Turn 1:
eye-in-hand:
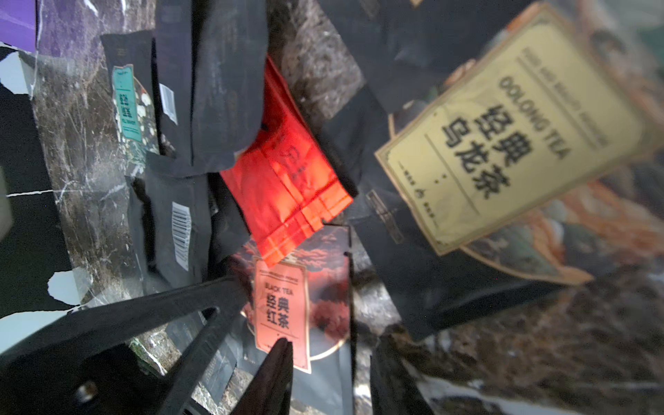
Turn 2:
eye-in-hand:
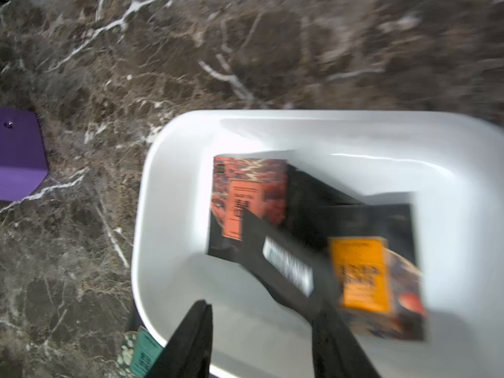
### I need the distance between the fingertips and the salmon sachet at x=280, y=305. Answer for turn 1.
~1.6 inches

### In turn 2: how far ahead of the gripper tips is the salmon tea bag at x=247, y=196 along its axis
~5.0 inches

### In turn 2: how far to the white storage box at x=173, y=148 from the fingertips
~5.9 inches

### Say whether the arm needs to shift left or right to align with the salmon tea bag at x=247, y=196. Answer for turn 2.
left

